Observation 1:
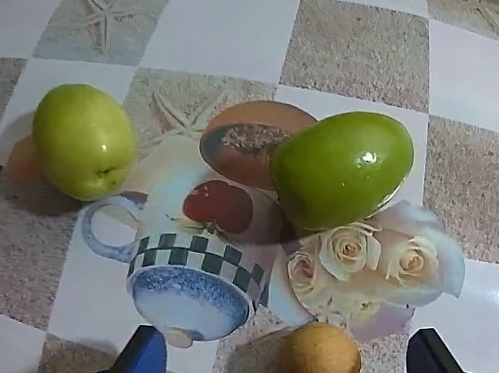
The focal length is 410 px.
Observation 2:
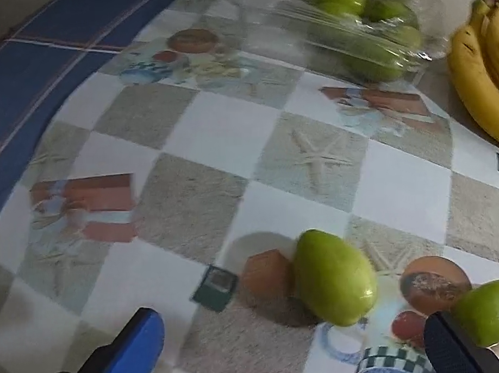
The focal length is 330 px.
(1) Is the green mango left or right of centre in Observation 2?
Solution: right
